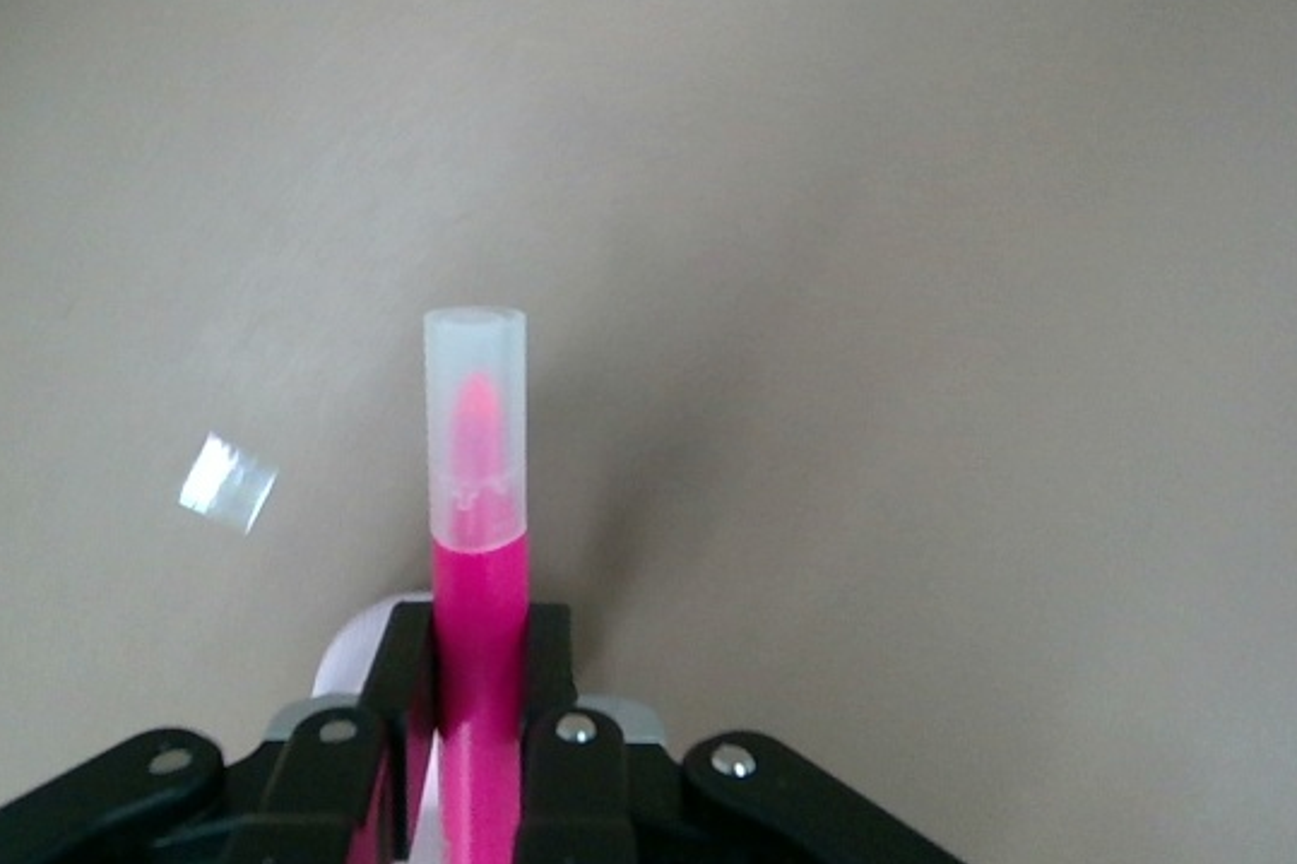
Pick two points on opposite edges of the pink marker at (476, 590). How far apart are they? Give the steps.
Actual span ≈ 1.4 cm
Opposite edges: (434, 591), (528, 589)
Span in pixels = √((528 − 434)² + (591 − 589)²) = 94 px
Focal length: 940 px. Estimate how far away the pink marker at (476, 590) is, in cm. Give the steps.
Depth = focal length × actual span ÷ span in pixels = 940 × 1.4 ÷ 94 = 14.0 cm
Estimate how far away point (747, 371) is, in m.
0.368
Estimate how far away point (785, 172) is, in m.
0.373
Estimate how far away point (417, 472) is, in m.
0.353
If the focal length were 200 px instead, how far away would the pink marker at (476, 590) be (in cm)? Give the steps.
Depth = focal length × actual span ÷ span in pixels = 200 × 1.4 ÷ 94 = 3.0 cm
